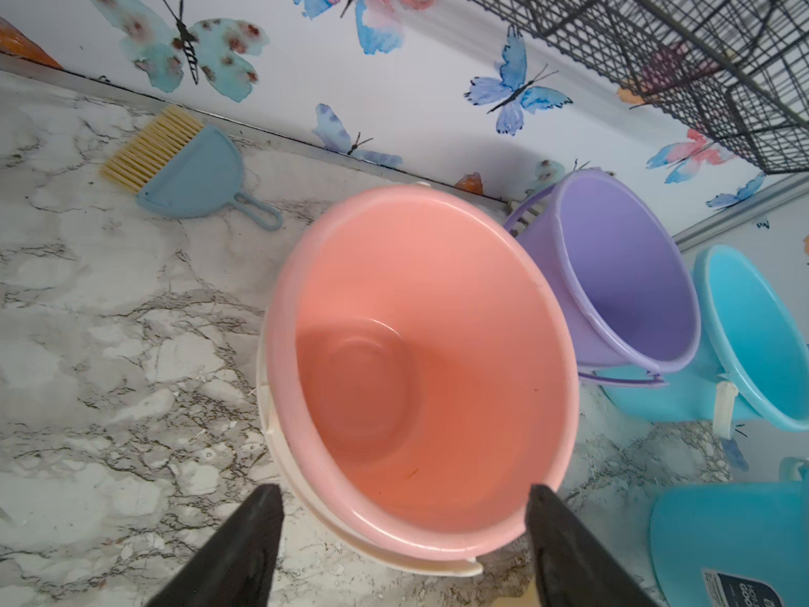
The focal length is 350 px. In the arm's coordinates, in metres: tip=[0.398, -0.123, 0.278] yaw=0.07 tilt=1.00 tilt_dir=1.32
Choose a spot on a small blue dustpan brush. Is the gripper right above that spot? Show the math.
Small blue dustpan brush: at (191, 168)
Spot straight below the gripper: (319, 493)
Gap right in the image ≈ -0.121 m
Gap up in the image ≈ 0.284 m
Image right, in the arm's axes = (cos(yaw), sin(yaw)) = (cos(0.07), sin(0.07)) = (0.998, 0.070)
Image up, in the arm's axes = (-sin(yaw), cos(yaw)) = (-0.070, 0.998)
Move = gap right × image right + gap up × image up = -0.121 × (0.998, 0.070) + 0.284 × (-0.070, 0.998) = (-0.141, 0.275) m
Goal = tip + move = (0.398, -0.123) + (-0.141, 0.275) = (0.257, 0.152) m
Distance to move = √((-0.141)² + 0.275²) = 0.309 m
Lined up (within 0.02 m)? 0.309 ≥ 0.02, so no
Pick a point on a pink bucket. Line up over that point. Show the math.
Pink bucket: at (425, 360)
Spot straight below the gripper: (319, 493)
Gap right in the image ≈ 0.146 m
Gap up in the image ≈ 0.119 m
Image right, in the arm's axes = (cos(yaw), sin(yaw)) = (cos(0.07), sin(0.07)) = (0.998, 0.070)
Image up, in the arm's axes = (-sin(yaw), cos(yaw)) = (-0.070, 0.998)
Move = gap right × image right + gap up × image up = 0.146 × (0.998, 0.070) + 0.119 × (-0.070, 0.998) = (0.137, 0.129) m
Goal = tip + move = (0.398, -0.123) + (0.137, 0.129) = (0.535, 0.006) m
Distance to move = √(0.137² + 0.129²) = 0.188 m
Lined up already (within 0.02 m)? 0.188 ≥ 0.02, so no
